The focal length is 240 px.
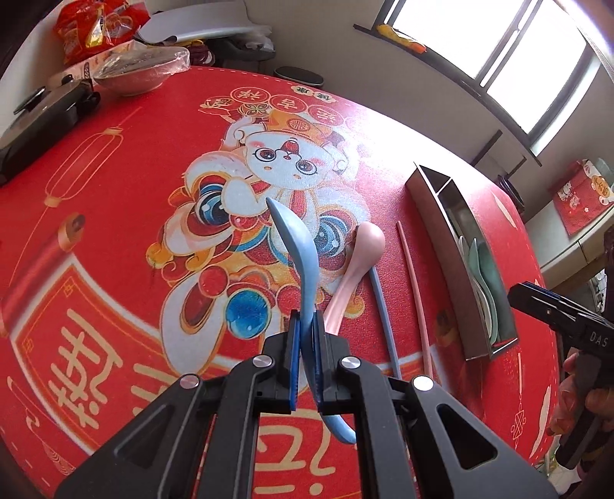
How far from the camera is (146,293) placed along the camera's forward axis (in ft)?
0.502

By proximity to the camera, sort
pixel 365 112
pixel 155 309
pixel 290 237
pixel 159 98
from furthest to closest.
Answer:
pixel 365 112, pixel 159 98, pixel 155 309, pixel 290 237

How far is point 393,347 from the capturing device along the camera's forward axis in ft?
0.610

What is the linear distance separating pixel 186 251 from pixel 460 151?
1.569m

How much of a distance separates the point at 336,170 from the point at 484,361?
0.317m

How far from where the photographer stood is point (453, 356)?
0.667 feet

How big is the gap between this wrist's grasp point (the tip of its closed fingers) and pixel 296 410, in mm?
80

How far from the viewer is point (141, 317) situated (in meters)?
0.143

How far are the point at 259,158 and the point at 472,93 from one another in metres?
1.331

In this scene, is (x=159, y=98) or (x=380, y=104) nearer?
(x=159, y=98)

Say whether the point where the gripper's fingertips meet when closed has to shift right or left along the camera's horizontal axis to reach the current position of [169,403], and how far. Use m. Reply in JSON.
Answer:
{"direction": "left", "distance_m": 0.041}

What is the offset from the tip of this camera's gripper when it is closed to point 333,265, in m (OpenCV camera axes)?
(0.027, -0.026, 0.087)

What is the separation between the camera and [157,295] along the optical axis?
156 millimetres

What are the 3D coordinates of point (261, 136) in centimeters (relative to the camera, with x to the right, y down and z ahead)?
(-5.9, -16.0, 28.6)

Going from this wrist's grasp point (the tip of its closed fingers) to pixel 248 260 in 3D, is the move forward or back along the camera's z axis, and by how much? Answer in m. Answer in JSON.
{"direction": "forward", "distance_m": 0.064}

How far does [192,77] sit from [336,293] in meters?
0.505

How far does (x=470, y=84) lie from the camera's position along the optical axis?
2.677 ft

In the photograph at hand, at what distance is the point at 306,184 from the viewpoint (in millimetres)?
262

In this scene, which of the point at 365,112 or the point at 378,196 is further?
the point at 365,112

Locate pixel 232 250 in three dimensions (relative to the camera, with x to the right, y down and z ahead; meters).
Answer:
(-0.062, -0.004, 0.195)

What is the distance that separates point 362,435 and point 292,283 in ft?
0.488

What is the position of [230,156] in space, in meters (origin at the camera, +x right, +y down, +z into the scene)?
(-0.087, -0.116, 0.251)

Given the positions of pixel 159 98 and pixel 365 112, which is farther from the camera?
pixel 365 112

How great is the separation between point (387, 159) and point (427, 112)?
103.5cm

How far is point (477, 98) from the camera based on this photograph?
812mm

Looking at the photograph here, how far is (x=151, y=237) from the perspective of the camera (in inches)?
6.93

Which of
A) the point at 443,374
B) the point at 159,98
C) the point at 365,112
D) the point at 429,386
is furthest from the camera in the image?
the point at 365,112
